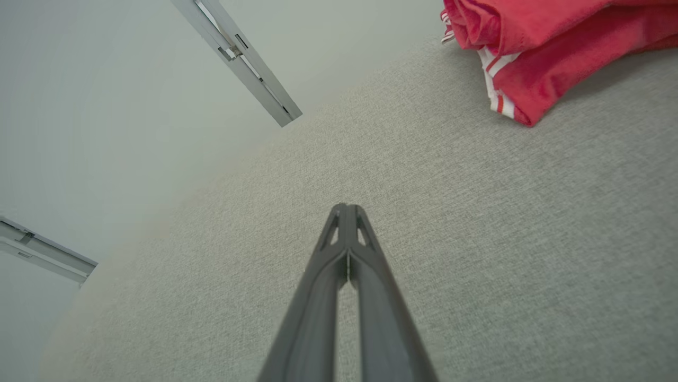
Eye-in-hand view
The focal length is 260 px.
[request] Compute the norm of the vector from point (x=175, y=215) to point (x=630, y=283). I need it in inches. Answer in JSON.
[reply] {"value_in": 20.8}
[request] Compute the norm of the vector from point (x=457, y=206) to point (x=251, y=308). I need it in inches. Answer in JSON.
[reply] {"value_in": 6.8}
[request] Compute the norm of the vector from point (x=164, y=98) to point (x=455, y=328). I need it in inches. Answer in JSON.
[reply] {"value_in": 31.7}
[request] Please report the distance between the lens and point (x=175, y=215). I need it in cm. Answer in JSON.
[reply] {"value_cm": 44.2}
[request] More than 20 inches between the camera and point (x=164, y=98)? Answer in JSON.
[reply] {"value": true}
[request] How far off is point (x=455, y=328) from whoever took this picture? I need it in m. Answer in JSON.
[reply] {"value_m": 0.133}
